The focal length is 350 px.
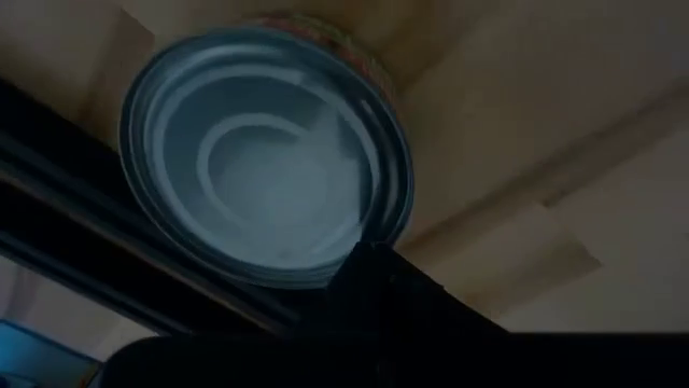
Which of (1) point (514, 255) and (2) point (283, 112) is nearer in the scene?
(2) point (283, 112)

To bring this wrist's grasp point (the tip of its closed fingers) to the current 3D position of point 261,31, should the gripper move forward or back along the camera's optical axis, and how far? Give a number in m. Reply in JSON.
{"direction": "back", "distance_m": 0.020}

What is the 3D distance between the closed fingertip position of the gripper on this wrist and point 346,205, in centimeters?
2.1

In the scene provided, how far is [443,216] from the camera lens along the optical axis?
145 mm

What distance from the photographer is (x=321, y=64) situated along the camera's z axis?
0.092 meters

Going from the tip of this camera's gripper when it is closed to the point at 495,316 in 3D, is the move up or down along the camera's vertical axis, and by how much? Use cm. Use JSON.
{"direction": "down", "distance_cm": 4.2}

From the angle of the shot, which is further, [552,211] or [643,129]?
[552,211]

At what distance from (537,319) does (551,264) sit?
0.040 metres

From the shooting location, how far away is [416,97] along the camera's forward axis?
0.384 feet

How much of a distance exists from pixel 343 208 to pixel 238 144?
0.040m

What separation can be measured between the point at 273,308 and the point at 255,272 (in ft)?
0.177

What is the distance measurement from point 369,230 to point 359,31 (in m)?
0.064

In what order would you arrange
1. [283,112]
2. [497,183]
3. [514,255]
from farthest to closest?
1. [514,255]
2. [497,183]
3. [283,112]

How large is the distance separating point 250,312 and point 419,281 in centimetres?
13.2

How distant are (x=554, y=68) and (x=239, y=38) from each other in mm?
94

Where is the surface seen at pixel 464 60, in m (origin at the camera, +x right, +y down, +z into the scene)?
(0.037, -0.043, 0.109)

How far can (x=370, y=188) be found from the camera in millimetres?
112

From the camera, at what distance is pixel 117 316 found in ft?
0.732

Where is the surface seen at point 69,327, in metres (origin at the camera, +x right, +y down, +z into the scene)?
(-0.193, 0.091, 0.241)

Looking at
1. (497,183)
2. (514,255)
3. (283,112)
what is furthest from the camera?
(514,255)

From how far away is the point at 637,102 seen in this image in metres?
0.110

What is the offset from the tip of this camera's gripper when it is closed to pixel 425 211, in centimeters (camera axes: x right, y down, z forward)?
(2.3, -1.3, 3.5)

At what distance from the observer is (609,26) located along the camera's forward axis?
0.325ft

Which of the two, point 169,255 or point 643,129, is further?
point 169,255

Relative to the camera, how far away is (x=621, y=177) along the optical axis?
12.5 cm

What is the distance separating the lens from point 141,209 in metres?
0.154

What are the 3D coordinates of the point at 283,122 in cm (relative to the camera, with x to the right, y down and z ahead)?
(-1.9, -2.2, 10.4)
